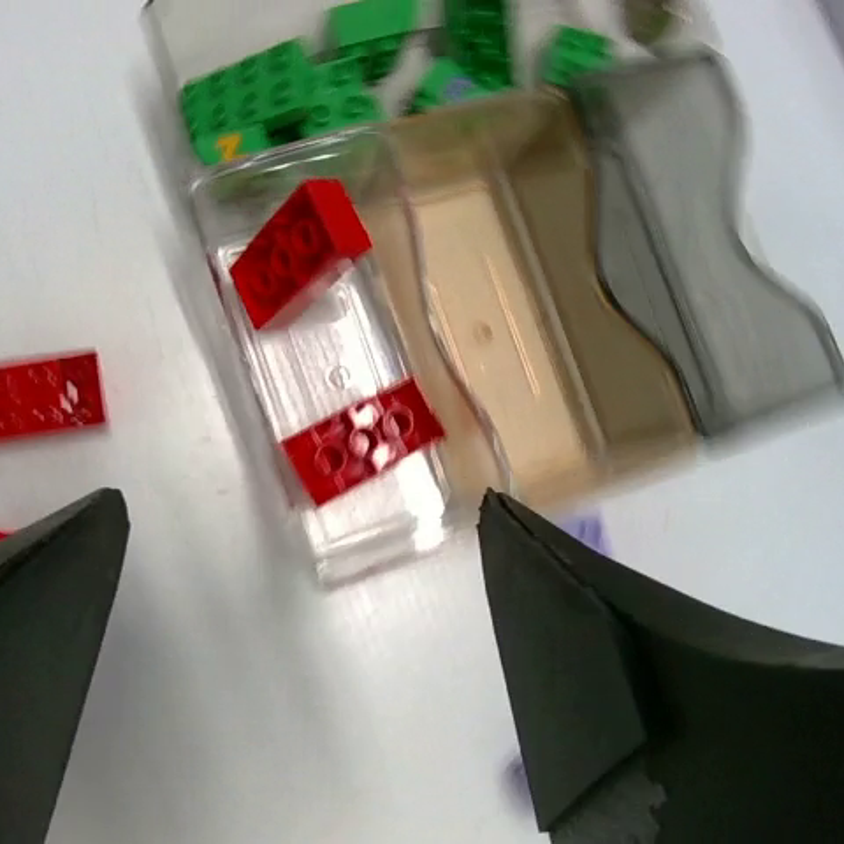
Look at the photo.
Asked to hand over the left-hand one of the two as seen in the picture, which would you give, the small red lego at pixel (x=301, y=250) or the green lego at pixel (x=574, y=53)?
[1] the green lego
[2] the small red lego
2
If the picture were rotated 90 degrees clockwise, would the green brick at pixel (x=218, y=148) appear above or below the green lego at pixel (x=574, y=53)?
[1] below
[2] above
2
Which side border of the image, left or right, has more space between it and the green brick at pixel (x=218, y=148)?
[1] right
[2] left
1
